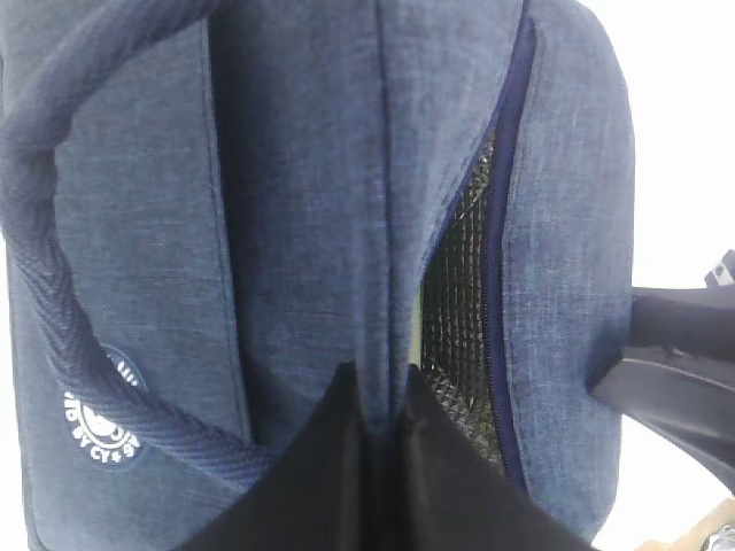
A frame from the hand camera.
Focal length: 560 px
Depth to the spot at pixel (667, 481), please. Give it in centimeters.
~59.7 centimetres
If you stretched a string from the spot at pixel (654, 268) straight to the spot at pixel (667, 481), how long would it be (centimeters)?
~23.0 centimetres
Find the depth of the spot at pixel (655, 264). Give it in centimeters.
~56.3 centimetres
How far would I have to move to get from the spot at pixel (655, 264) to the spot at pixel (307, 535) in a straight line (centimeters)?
~57.9 centimetres
